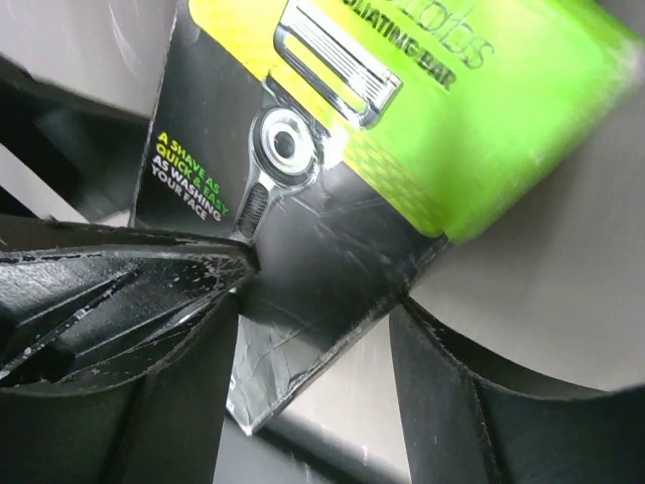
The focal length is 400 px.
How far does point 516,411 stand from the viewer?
52 mm

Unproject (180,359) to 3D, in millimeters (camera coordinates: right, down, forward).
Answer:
(-30, 25, 85)

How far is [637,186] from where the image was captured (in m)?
0.11

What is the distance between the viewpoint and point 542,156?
0.239 feet

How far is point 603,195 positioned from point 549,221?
16mm

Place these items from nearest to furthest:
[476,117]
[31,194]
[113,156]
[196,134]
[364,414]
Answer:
[476,117], [196,134], [113,156], [364,414], [31,194]

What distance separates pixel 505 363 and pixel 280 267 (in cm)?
6.7

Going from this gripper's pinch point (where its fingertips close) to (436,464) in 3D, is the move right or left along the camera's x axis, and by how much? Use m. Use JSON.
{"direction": "right", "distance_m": 0.029}

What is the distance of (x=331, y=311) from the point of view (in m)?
0.12

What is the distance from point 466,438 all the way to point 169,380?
0.06 metres

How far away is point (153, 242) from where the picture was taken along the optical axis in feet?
0.37

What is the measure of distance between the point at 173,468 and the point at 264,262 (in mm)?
61

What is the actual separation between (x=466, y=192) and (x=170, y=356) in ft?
0.24

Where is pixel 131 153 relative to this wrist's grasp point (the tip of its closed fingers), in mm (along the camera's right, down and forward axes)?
(-78, -59, 19)

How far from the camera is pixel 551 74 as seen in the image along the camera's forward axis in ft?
0.22

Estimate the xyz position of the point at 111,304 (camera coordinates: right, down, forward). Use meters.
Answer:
(-0.065, 0.018, 0.120)

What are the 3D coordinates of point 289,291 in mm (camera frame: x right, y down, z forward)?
(-10, 14, 123)

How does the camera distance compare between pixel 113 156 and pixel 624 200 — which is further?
pixel 113 156

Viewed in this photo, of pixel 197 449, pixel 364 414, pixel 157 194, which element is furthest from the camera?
pixel 364 414

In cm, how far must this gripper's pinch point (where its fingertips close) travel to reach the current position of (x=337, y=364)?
7.3

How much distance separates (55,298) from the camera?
113 mm

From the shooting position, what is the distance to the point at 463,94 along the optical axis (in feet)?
0.24

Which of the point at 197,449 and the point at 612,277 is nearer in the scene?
the point at 197,449

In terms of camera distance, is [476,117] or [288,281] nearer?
[476,117]

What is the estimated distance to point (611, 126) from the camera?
0.11 m

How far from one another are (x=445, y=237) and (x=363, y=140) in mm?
29

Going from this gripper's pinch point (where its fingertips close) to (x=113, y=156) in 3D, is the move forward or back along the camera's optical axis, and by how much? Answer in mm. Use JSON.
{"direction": "forward", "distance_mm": 19}
